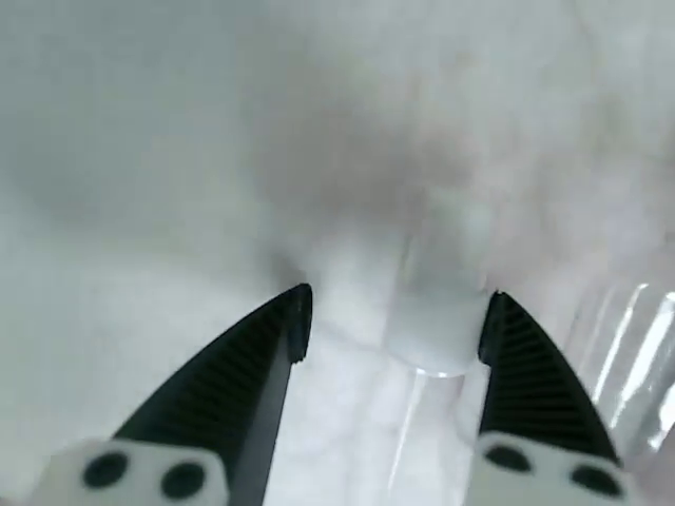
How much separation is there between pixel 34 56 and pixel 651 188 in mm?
166

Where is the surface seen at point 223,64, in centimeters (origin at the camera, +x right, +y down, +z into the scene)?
(-3.0, -4.6, 11.7)

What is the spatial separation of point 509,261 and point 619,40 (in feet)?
0.208

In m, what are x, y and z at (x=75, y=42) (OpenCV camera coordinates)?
(-0.065, -0.050, 0.113)

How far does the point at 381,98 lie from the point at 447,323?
0.066 metres

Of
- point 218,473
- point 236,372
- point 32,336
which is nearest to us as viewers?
point 218,473

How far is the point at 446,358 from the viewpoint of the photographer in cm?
14.2

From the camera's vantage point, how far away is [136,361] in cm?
14.7

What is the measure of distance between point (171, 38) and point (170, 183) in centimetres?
3.6

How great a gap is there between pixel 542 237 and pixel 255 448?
99 millimetres

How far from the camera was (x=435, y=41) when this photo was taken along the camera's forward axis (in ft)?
0.384

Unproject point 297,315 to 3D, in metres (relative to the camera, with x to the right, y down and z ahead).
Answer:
(-0.013, 0.016, 0.125)

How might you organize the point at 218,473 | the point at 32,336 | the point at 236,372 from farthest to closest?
1. the point at 32,336
2. the point at 236,372
3. the point at 218,473

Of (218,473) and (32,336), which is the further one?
(32,336)

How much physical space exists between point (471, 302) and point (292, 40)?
0.281 ft

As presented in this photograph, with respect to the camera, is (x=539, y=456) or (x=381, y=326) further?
(x=381, y=326)

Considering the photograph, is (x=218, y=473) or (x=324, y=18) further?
(x=324, y=18)

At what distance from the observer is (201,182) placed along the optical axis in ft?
0.418

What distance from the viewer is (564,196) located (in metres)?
0.136

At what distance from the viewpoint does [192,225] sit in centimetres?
13.2

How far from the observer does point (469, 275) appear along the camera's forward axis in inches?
5.46

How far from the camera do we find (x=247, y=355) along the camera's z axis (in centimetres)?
10.6

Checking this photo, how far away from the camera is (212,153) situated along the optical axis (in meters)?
0.124
